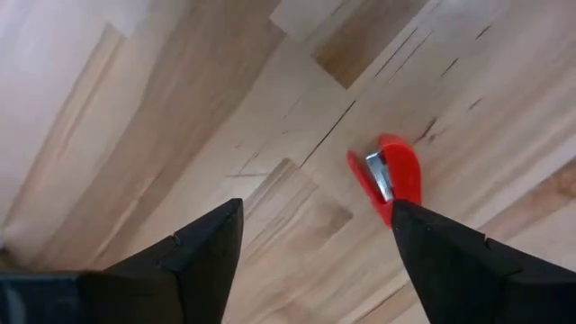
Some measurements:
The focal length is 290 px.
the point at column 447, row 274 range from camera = 72 mm
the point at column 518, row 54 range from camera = 113 mm
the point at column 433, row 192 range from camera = 133 mm
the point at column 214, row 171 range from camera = 144 mm
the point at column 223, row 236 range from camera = 84 mm
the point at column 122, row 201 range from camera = 157 mm
